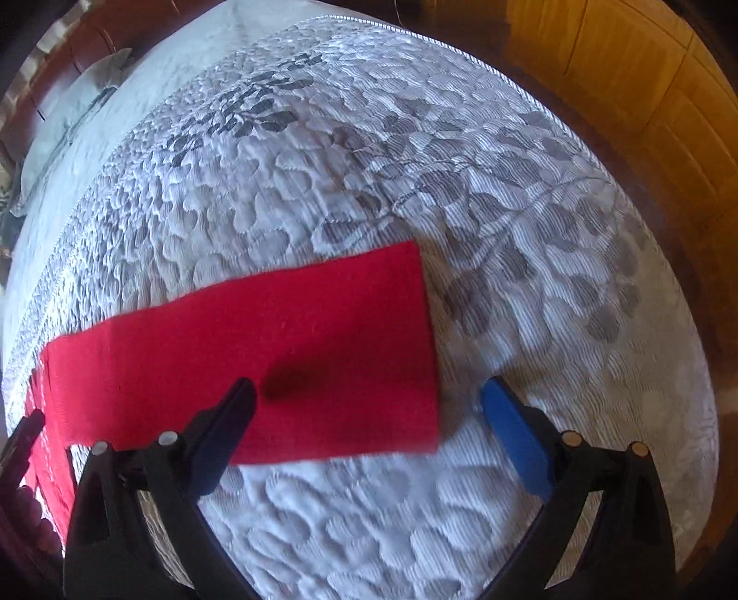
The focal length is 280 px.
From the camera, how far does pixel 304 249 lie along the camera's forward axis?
13.9cm

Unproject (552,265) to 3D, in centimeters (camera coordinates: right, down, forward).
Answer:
(8.9, -1.9, 11.8)

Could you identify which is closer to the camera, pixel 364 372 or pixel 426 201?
pixel 364 372

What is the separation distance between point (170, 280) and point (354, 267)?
121 mm

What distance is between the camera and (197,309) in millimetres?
132

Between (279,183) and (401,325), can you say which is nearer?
(401,325)

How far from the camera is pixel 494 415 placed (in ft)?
0.313

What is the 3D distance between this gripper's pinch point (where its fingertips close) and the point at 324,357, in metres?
0.027

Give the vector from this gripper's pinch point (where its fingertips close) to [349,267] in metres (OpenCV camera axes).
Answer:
(-0.011, -0.053, 0.001)

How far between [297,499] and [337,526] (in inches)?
0.88

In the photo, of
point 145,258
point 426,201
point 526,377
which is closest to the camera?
point 526,377

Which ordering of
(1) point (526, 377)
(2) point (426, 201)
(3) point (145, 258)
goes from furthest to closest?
(3) point (145, 258) → (2) point (426, 201) → (1) point (526, 377)

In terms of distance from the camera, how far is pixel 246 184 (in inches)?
6.15

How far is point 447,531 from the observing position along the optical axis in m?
0.092

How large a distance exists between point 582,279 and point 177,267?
0.233m

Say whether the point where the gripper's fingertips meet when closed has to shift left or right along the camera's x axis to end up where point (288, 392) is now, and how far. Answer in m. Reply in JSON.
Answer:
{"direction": "left", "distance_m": 0.036}

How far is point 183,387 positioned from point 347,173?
14.6cm

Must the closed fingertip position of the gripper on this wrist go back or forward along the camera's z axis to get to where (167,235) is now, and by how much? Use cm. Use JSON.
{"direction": "forward", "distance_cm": 3.1}

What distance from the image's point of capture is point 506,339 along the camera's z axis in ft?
0.372

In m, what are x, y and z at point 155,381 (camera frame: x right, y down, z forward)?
(-0.122, 0.044, 0.123)

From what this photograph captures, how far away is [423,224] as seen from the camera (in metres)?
0.132

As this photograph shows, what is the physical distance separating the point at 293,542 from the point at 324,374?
89mm

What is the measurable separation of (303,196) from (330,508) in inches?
6.26

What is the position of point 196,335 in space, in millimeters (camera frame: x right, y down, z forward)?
(-91, 16, 128)

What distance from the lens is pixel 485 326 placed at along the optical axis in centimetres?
11.6

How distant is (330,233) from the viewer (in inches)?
5.46

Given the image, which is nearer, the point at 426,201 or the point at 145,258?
the point at 426,201
